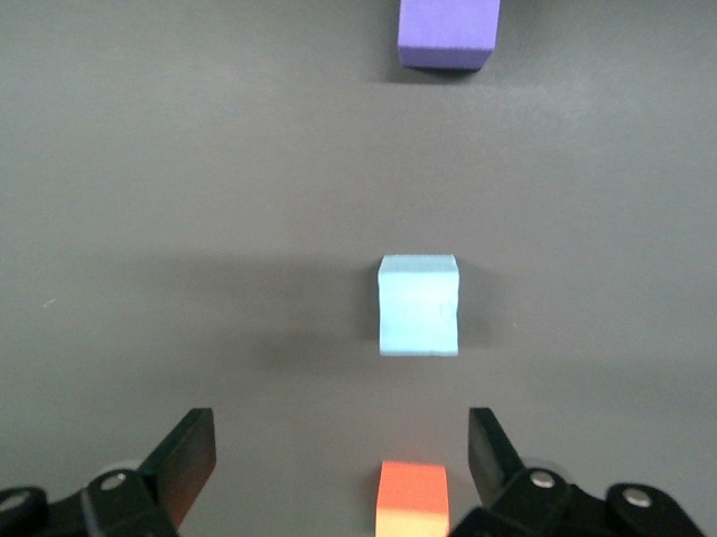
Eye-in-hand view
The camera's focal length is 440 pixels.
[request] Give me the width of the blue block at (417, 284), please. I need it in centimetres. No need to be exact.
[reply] 6 centimetres
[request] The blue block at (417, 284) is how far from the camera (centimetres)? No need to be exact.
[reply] 31 centimetres
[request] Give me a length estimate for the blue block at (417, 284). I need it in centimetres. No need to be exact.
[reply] 8 centimetres
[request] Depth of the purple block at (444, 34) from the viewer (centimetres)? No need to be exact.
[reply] 28 centimetres
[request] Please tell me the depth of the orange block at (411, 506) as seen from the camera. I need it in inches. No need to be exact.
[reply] 14 inches
